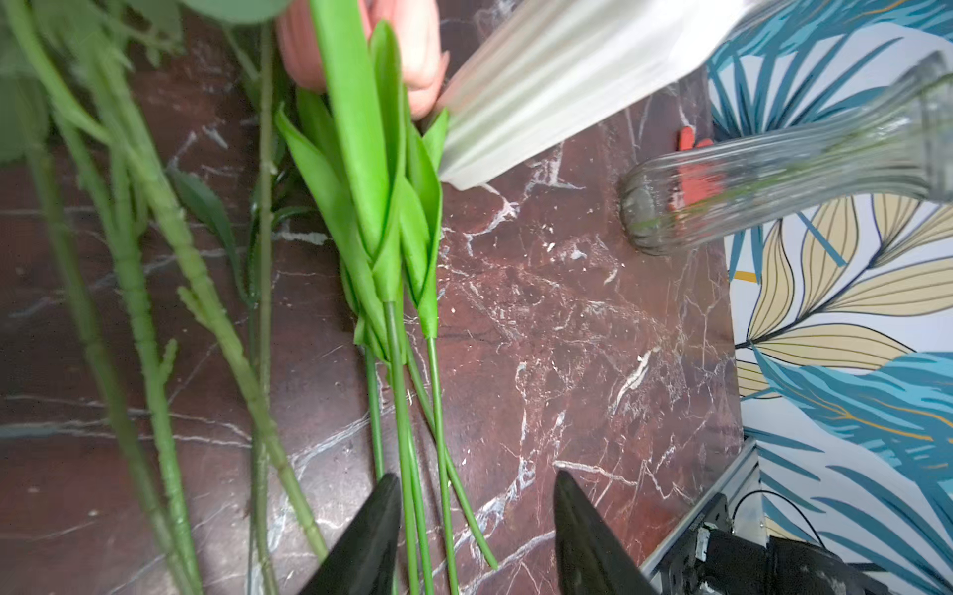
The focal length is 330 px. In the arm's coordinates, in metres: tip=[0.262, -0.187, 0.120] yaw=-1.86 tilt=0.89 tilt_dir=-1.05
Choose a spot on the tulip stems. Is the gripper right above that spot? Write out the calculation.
Tulip stems: at (399, 400)
Going straight down, the gripper lands at: (345, 418)
Gap right in the picture ≈ 0.009 m
Gap up in the picture ≈ 0.012 m
Picture right, in the arm's axes = (cos(yaw), sin(yaw)) = (cos(-1.86), sin(-1.86)) = (-0.285, -0.958)
Picture up, in the arm's axes = (-sin(yaw), cos(yaw)) = (0.958, -0.285)
Move = gap right × picture right + gap up × picture up = 0.009 × (-0.285, -0.958) + 0.012 × (0.958, -0.285) = (0.009, -0.012) m
Goal = tip + move = (0.262, -0.187) + (0.009, -0.012) = (0.271, -0.199) m
Length of the move = √(0.009² + (-0.012)²) = 0.015 m
Lined up (within 0.02 m)? 0.015 < 0.02, so yes
